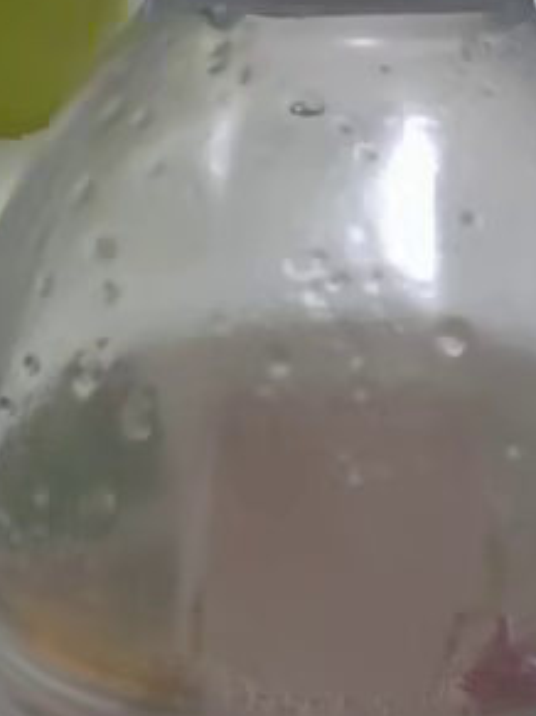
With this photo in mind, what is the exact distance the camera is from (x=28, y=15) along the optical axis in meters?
0.435

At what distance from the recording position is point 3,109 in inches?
18.59

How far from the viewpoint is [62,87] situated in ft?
1.585

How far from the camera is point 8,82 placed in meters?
0.460
